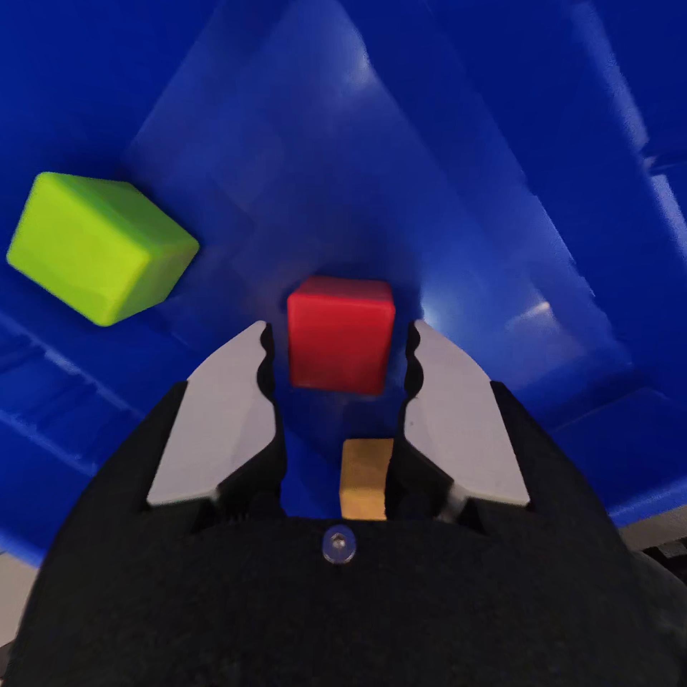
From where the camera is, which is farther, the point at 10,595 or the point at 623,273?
the point at 10,595

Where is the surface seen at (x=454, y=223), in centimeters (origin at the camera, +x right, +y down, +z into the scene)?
(5.1, -5.6, 13.3)

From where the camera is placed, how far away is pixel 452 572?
1.80 inches

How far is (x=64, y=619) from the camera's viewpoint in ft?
0.144

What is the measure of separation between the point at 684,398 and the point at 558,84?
0.505 feet

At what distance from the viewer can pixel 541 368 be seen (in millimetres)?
161

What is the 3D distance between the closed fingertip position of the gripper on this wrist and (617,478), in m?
0.159

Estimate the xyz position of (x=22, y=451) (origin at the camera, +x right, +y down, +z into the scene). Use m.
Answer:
(-0.107, 0.036, 0.097)

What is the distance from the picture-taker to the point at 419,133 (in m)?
0.120

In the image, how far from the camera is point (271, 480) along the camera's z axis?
0.238 feet

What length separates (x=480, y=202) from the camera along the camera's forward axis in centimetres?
12.9

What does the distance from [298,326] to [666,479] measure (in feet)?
0.596

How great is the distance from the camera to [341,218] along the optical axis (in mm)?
135

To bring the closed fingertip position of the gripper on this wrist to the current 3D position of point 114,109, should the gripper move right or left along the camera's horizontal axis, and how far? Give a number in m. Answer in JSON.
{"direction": "left", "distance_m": 0.086}

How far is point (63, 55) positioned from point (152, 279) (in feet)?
0.227

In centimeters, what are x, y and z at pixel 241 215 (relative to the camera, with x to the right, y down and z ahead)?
(-4.9, -6.1, 13.7)

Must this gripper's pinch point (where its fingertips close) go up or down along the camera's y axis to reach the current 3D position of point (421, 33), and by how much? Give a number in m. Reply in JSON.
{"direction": "up", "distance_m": 0.105}

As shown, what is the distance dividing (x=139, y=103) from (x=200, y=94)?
0.077 feet

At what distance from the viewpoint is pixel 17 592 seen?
0.329 metres

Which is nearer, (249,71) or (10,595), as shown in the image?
(249,71)

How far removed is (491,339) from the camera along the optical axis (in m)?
0.156

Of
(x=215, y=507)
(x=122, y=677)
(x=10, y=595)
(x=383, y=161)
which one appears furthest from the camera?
(x=10, y=595)

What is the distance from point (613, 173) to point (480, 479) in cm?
10.2

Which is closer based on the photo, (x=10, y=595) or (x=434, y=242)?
(x=434, y=242)

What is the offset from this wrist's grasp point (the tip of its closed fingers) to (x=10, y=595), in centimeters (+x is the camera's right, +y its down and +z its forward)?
(-38.4, 30.1, 19.0)

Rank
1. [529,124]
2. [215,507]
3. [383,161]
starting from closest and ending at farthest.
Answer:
[215,507] → [529,124] → [383,161]

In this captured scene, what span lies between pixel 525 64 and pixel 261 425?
0.434 feet
